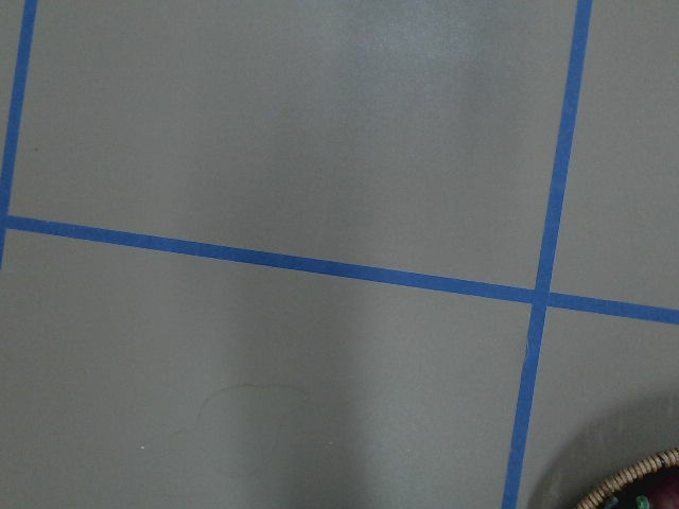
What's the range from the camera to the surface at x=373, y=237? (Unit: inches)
Around 13.7 inches.

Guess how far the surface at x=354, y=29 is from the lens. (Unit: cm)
34.6 centimetres or so.

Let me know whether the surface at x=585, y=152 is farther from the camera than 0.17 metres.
yep

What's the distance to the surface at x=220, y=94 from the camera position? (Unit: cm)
I'd say 35.4 centimetres.

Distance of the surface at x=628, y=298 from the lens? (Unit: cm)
The depth is 33.5 centimetres.

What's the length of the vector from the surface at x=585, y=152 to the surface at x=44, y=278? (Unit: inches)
Looks like 15.8 inches.

